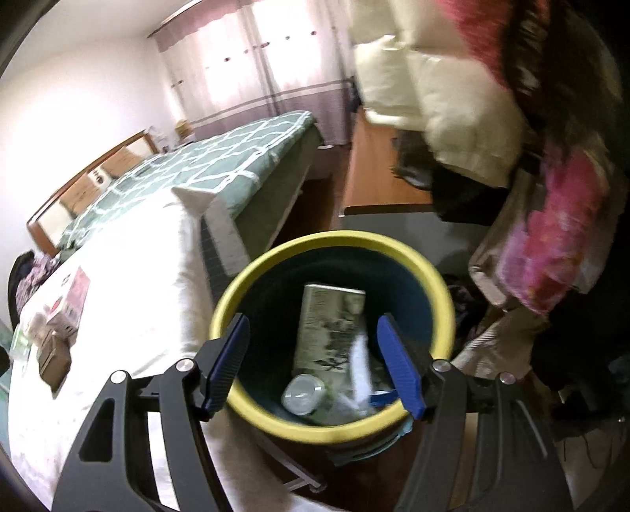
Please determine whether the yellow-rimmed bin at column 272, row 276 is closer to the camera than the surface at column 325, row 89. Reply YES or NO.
YES.
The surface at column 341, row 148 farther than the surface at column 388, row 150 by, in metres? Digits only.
1.83
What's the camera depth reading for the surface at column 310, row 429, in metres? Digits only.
0.15
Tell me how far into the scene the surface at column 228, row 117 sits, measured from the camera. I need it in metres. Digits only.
2.64
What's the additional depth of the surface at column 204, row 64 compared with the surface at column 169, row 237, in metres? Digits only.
1.85
